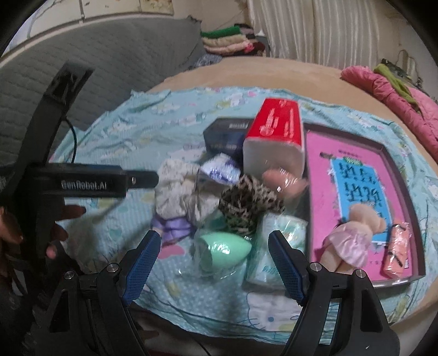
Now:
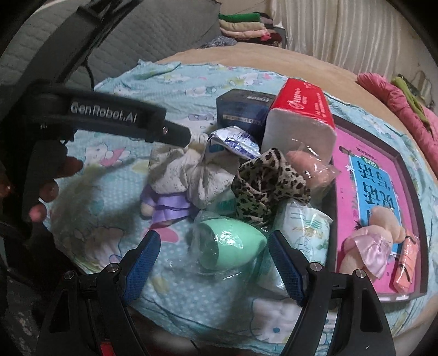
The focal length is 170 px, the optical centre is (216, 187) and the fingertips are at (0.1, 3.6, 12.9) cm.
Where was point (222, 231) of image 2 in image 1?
[213, 242]
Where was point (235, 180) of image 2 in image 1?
[219, 203]
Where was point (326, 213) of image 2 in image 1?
[303, 217]
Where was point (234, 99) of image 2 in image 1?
[218, 130]
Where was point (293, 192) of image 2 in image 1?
[266, 207]
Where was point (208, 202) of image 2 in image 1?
[202, 221]
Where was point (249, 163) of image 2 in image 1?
[228, 190]
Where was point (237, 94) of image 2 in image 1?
[220, 125]
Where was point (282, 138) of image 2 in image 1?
[258, 161]
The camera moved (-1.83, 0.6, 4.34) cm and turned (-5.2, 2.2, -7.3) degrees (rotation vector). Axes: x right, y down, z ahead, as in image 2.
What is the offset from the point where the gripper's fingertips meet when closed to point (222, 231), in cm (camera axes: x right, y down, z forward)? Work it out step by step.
Same point in image 1: (213, 242)
Lens distortion: small
Corrected for the turn = (213, 242) rotated by (5.2, -2.2, 7.3) degrees = (201, 224)
Shift in x = 201 − 222 = -21 px
Pixels from centre = 201 − 216 = -15 px
Depth = (focal length × move right − pixels from centre × move ahead) ÷ shift = (170 × (-1.83) − (-15) × 4.34) ÷ (-21) = (-311.1 − (-65.1)) ÷ (-21) = -246 ÷ (-21) = 11.7 cm
Right of the camera = (x − centre x) × depth ÷ focal length = (222 − 216) × 11.7 ÷ 170 = 0.4 cm
Down from the camera = (y − centre y) × depth ÷ focal length = (231 − 187) × 11.7 ÷ 170 = 3.0 cm
Offset = (right, down, depth) − fingertips = (0.4, 3.0, 11.7) − (0.1, 3.6, 12.9) = (0.3, -0.6, -1.2) cm
If I closed now, would that point be between the fingertips? yes
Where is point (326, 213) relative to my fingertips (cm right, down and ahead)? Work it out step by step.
Same point in image 1: (303, 217)
Lens distortion: too large to triangulate
Estimated depth ≈ 14.8 cm
Right of the camera ≈ 11.6 cm
Down from the camera ≈ 2.7 cm
Offset = (right, down, depth) − fingertips = (11.6, 2.7, 14.8) − (0.1, 3.6, 12.9) = (11.5, -0.9, 1.9) cm
If I closed now, would that point be between the fingertips? no
